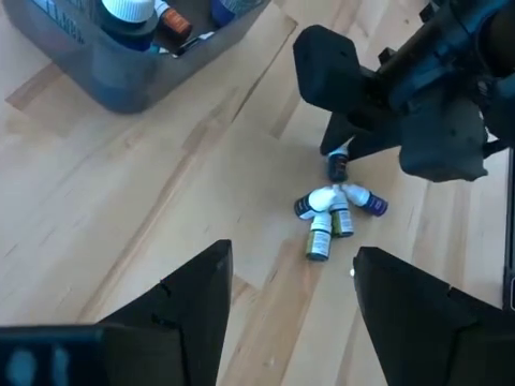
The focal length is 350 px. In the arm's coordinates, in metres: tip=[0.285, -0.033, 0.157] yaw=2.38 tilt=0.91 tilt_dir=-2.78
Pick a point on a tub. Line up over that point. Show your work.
Tub: at (122, 64)
Where the gripper would land: (165, 312)
Offset right in the image ≈ -0.061 m
Offset up in the image ≈ 0.135 m
Image right, in the arm's axes = (cos(yaw), sin(yaw)) = (cos(2.38), sin(2.38)) = (-0.724, 0.690)
Image up, in the arm's axes = (-sin(yaw), cos(yaw)) = (-0.690, -0.724)
Move = offset right × image right + offset up × image up = -0.061 × (-0.724, 0.690) + 0.135 × (-0.690, -0.724) = (-0.049, -0.140) m
Goal = tip + move = (0.285, -0.033) + (-0.049, -0.140) = (0.236, -0.173) m
Length of the move = √((-0.049)² + (-0.140)²) = 0.148 m
Lined up already (within 0.02 m)? 0.148 ≥ 0.02, so no
